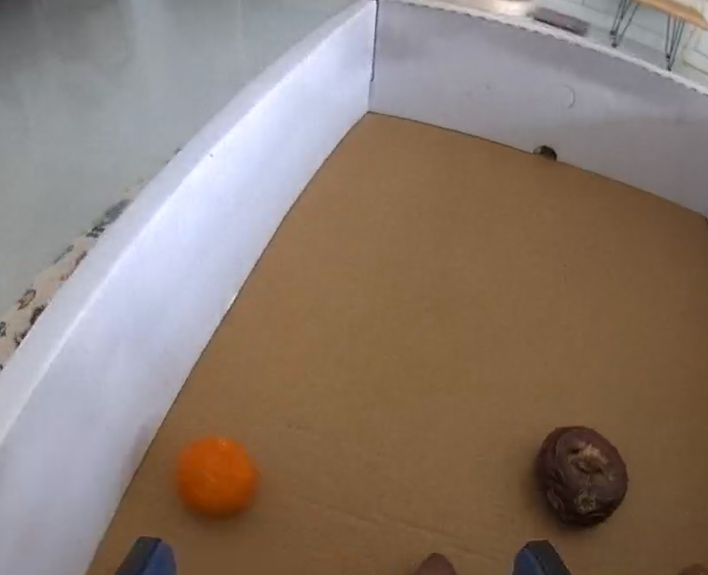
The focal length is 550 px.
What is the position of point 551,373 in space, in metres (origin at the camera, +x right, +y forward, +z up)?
(0.099, 0.261, -0.040)

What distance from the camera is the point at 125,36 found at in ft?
6.809

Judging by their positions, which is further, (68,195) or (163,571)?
(68,195)

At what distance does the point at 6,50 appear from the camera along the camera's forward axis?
2132 millimetres

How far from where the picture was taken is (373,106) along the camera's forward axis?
421mm

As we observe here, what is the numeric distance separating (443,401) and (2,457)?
185 millimetres

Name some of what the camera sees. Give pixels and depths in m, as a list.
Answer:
- white-walled box [135, 311]: 0.184 m

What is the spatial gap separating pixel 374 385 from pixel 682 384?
173 millimetres

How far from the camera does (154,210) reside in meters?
0.182

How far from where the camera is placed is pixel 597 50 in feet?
1.088

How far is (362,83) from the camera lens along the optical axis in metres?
0.389

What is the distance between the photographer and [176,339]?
0.737 feet

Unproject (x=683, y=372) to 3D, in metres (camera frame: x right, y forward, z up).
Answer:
(0.186, 0.268, -0.039)

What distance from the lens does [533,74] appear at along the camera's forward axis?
0.360m

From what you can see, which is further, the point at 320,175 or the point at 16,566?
the point at 320,175

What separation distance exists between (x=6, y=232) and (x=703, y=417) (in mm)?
1457

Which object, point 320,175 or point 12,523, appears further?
point 320,175

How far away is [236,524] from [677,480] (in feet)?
0.682
